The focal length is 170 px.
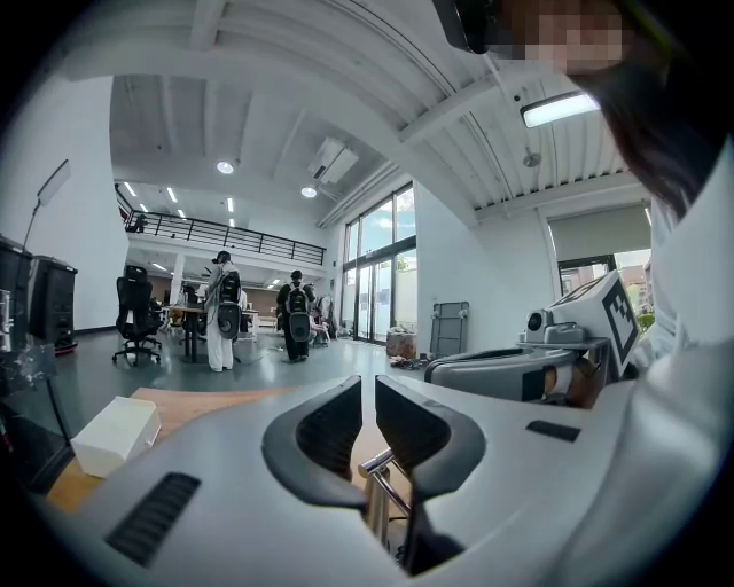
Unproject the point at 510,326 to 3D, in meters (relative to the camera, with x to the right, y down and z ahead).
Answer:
(2.099, 0.501, 2.099)

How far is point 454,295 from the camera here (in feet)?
9.443

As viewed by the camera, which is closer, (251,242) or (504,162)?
(504,162)

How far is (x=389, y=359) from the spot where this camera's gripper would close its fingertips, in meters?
3.458

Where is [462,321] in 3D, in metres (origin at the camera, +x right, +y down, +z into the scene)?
(1.557, 0.484, 2.618)

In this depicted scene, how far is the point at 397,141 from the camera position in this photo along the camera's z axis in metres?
1.315

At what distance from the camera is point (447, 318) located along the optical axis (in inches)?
112.34

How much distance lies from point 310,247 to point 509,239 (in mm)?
6471

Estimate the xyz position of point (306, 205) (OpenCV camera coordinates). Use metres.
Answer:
(-2.458, -3.493, 6.364)

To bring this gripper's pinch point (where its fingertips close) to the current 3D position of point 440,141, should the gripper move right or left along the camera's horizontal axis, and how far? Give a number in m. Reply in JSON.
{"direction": "right", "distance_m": 0.766}

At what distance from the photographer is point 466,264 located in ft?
9.049

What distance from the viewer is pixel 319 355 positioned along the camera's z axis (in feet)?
10.614

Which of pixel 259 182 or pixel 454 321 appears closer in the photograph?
pixel 454 321

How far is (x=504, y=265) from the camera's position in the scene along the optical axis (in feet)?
7.415

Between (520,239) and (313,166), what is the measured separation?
5.576 metres

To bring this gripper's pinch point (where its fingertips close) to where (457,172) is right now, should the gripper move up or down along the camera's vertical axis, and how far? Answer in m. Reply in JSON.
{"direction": "up", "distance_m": 1.586}

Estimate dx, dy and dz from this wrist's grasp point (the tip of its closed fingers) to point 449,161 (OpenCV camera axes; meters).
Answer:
(0.953, -1.609, 1.544)

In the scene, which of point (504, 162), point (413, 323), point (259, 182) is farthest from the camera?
point (259, 182)

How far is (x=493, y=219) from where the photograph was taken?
2.392 meters

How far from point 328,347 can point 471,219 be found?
13.158 ft

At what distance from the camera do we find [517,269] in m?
2.096

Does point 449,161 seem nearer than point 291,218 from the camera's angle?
Yes

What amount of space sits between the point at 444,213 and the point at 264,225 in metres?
6.036

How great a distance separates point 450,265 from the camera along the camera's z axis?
9.847 ft

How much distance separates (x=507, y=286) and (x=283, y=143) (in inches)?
251.62

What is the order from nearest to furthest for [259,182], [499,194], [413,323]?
[499,194]
[413,323]
[259,182]

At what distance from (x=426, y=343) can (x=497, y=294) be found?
1562 millimetres
